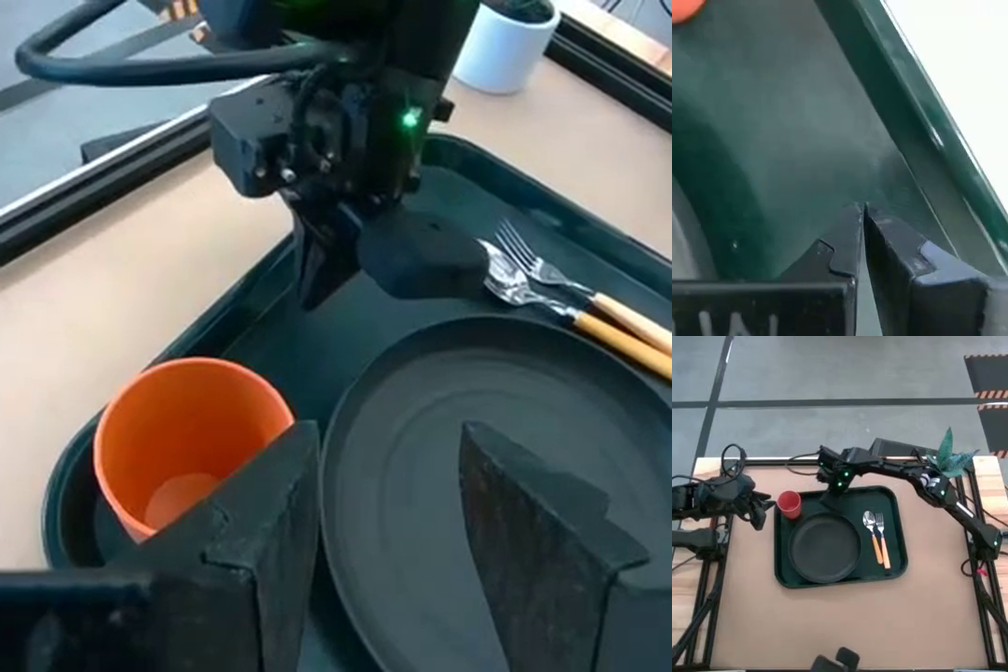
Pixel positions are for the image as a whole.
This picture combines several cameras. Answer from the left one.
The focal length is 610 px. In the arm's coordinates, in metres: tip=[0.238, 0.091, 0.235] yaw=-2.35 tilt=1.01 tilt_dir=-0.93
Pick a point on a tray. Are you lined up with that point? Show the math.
Tray: at (312, 363)
Where the gripper would land, going straight down: (245, 662)
Error right in the image ≈ 0.027 m
Error up in the image ≈ 0.177 m
Image right, in the arm's axes = (cos(yaw), sin(yaw)) = (cos(-2.35), sin(-2.35)) = (-0.703, -0.711)
Image up, in the arm's axes = (-sin(yaw), cos(yaw)) = (0.711, -0.703)
Move = error right × image right + error up × image up = 0.027 × (-0.703, -0.711) + 0.177 × (0.711, -0.703) = (0.107, -0.144) m
New position = tip + move = (0.238, 0.091) + (0.107, -0.144) = (0.345, -0.053) m
Length of the move = √(0.107² + (-0.144)²) = 0.179 m
Lined up (within 0.02 m)? 0.179 ≥ 0.02, so no
